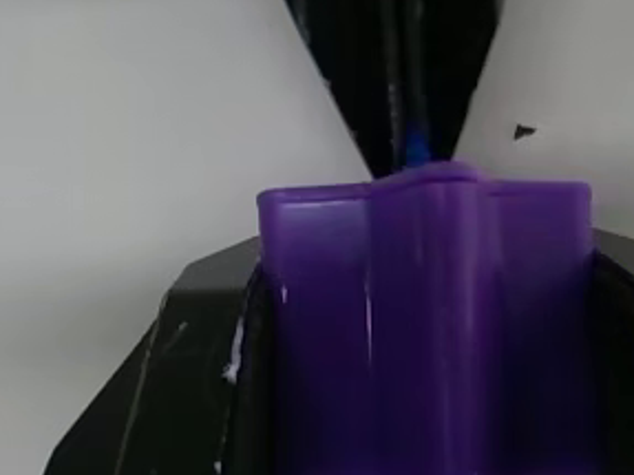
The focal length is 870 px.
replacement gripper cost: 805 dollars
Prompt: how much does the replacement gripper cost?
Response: 805 dollars

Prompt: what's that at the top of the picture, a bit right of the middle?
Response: a black tapered gripper part

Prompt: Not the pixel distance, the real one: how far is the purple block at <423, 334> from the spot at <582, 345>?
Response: My estimate is 0.6 inches.

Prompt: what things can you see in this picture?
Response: purple plastic object, black gripper parts, pale surface, small dark speck

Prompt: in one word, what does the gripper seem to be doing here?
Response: grasping

